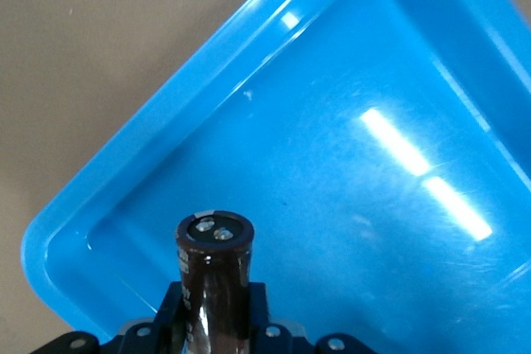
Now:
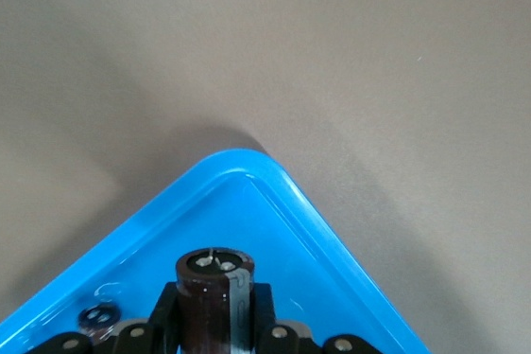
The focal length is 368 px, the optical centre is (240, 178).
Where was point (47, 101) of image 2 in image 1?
out of view
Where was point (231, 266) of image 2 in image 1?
moved
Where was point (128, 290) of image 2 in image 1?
[212, 162]
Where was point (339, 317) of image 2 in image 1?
[502, 194]
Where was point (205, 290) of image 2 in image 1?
moved
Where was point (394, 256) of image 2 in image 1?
out of view
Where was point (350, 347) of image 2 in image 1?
on the gripper
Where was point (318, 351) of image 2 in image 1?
on the gripper
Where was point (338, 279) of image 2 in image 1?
[506, 134]
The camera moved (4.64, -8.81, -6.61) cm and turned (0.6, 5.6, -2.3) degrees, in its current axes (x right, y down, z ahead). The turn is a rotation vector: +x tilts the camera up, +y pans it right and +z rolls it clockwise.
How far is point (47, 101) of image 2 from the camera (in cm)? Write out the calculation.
Same point in image 1: out of view, so can't triangulate
Depth ~ 23.1 cm
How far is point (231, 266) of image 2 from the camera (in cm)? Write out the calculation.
Same point in image 1: it moved, so can't triangulate
Depth ~ 14.0 cm
